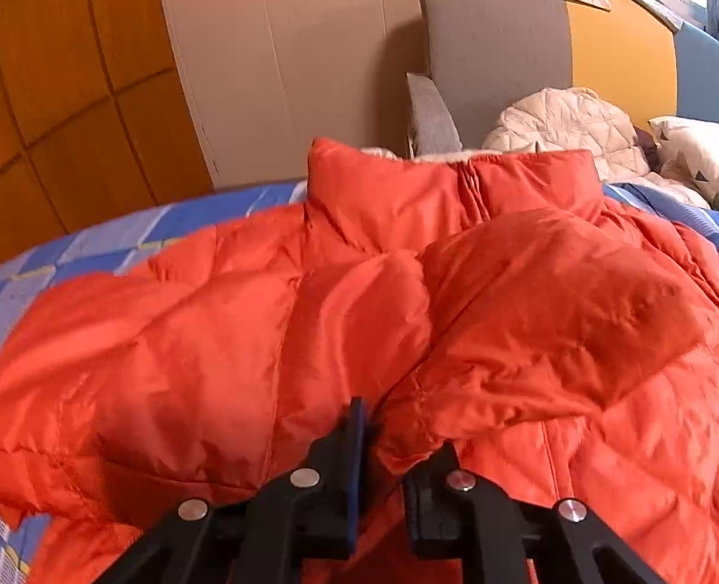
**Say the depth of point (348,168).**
21.8 centimetres

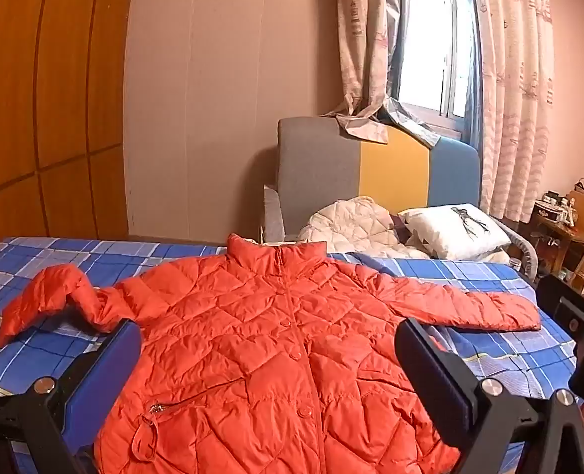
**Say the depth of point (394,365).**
39.5 centimetres

